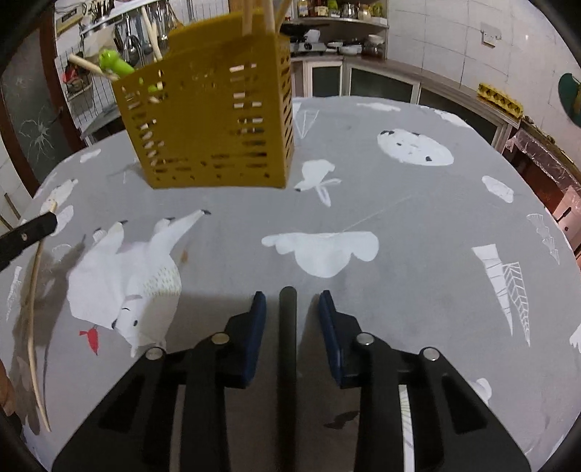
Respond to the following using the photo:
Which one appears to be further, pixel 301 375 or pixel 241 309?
pixel 241 309

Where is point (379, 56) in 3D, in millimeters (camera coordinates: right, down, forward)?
(691, -1427, 1214)

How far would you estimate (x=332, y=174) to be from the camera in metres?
0.20

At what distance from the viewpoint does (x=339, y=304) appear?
0.12 metres

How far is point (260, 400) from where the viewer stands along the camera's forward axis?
9.2 cm

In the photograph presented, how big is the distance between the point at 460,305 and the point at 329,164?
169mm

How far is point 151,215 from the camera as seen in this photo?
18.0cm

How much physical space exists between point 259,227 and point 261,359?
3.66 inches

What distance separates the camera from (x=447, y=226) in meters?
0.16

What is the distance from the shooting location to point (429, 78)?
0.73 metres

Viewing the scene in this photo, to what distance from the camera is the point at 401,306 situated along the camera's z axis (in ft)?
0.39

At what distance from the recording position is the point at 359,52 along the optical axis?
1.22 m

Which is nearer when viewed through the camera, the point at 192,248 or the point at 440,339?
the point at 440,339

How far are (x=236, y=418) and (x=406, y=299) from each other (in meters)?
0.12

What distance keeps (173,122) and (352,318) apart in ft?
0.62

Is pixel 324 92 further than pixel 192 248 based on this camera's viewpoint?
Yes

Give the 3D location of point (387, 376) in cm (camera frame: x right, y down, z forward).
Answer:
(3.0, 4.3, 5.6)

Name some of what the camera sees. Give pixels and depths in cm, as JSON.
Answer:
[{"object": "dark stick", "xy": [288, 348], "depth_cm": 11.0}]
